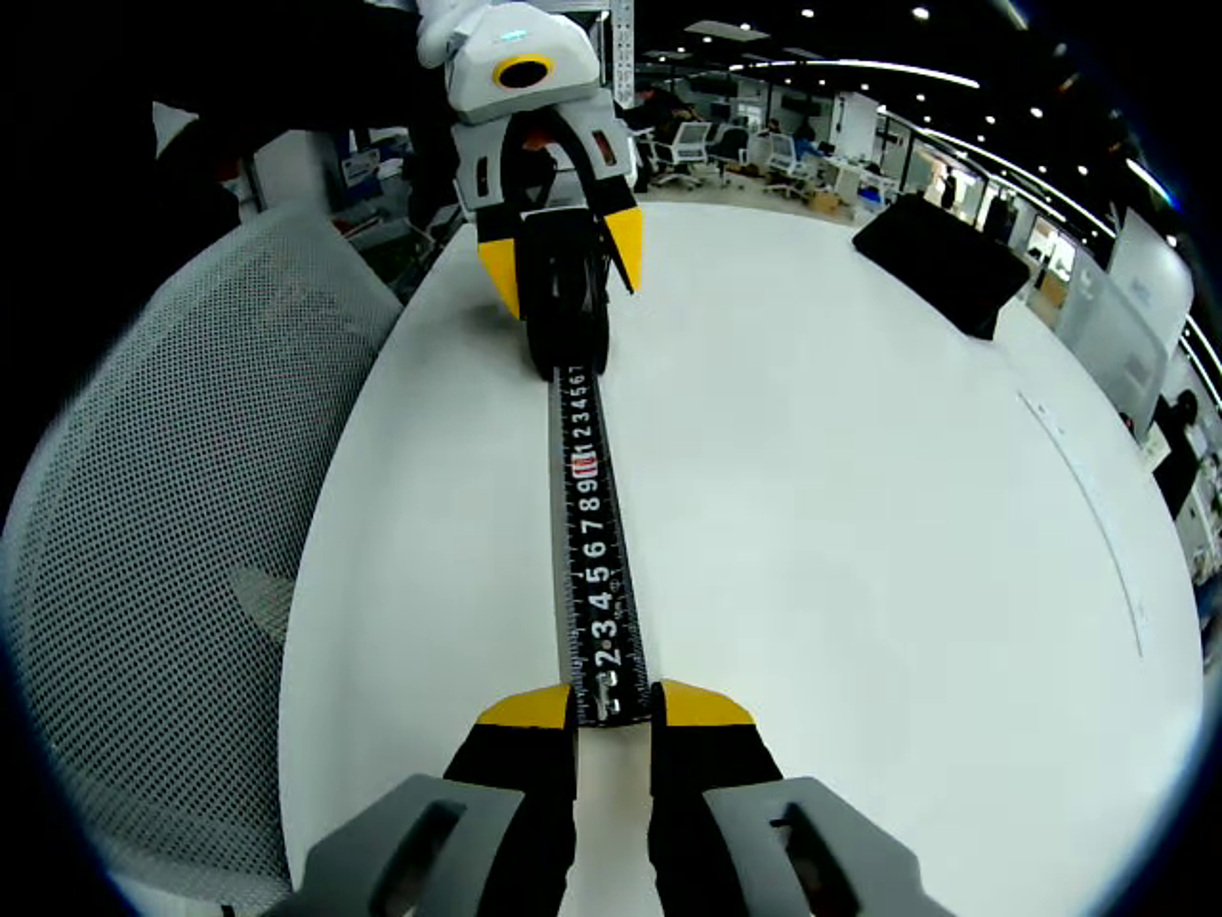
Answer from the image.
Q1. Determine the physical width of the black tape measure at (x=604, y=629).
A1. 2.3 centimetres

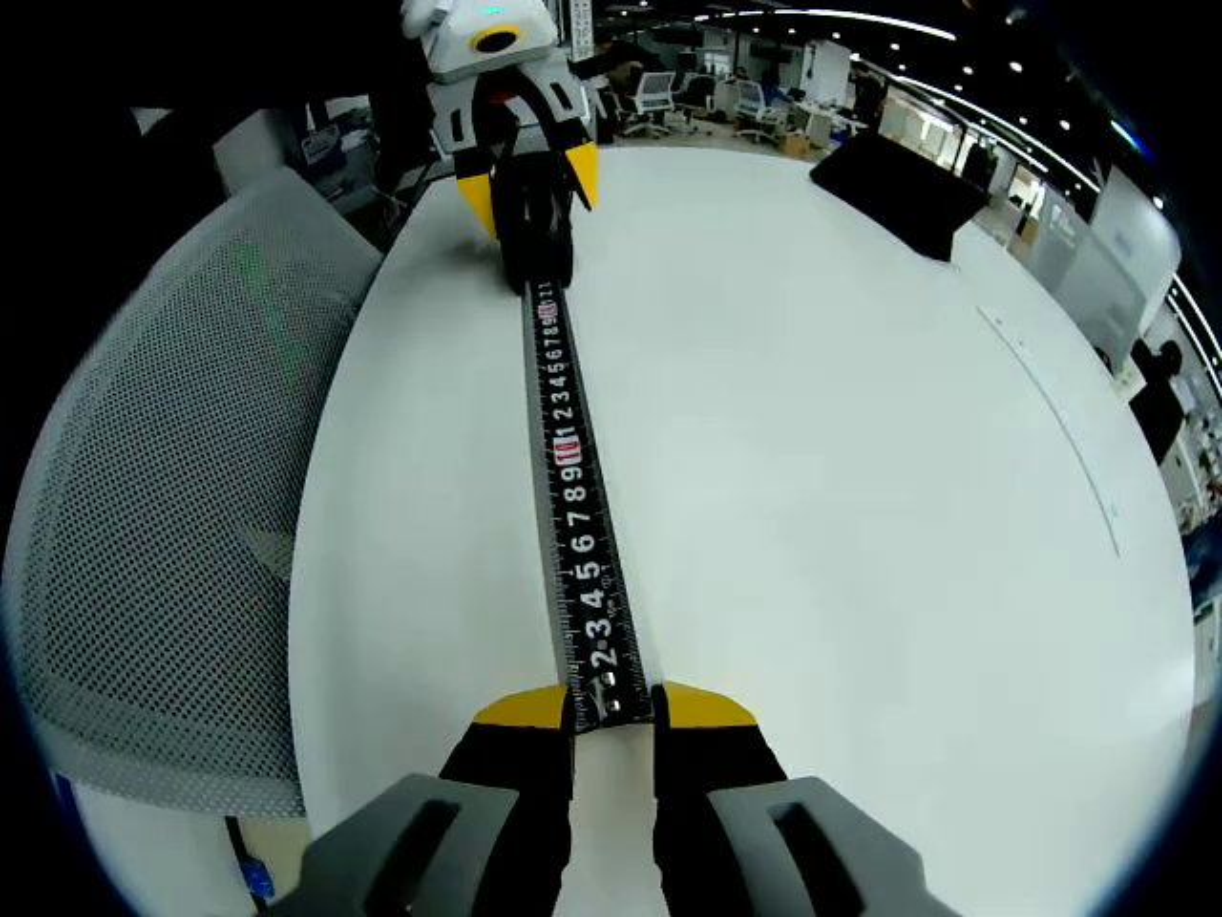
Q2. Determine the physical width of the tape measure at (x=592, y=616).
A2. 2.7 centimetres

